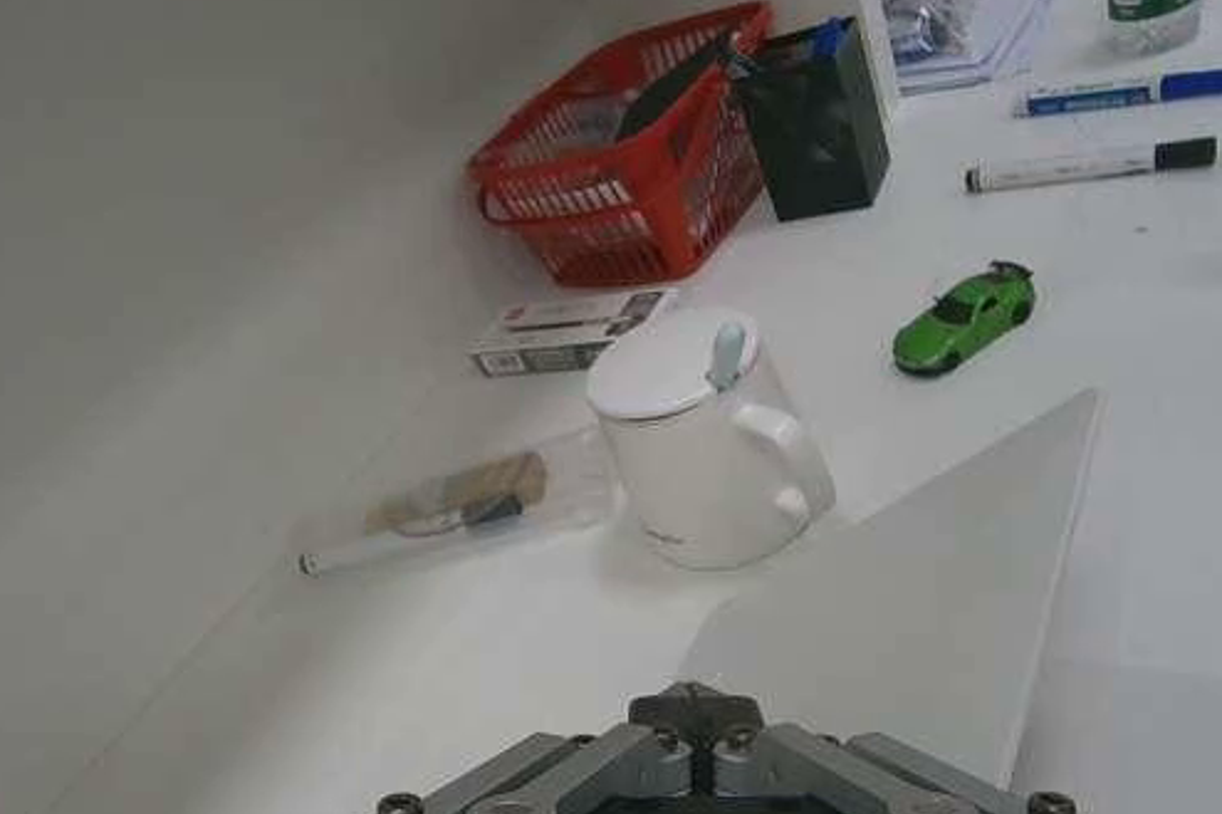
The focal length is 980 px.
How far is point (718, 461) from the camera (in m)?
0.422
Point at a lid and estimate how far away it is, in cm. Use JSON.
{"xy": [651, 374], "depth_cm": 43.1}
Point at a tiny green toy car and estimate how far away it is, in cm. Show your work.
Pixel: (988, 303)
Endpoints: (897, 365), (1030, 276)
Span in pixels = √((1030 - 897)² + (365 - 276)²) = 160 px
Actual span ≈ 8.6 cm
Distance = focal length × actual span / span in pixels = 980 × 8.6 / 160 = 52.7 cm
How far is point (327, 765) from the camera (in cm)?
46.9
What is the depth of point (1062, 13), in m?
0.822
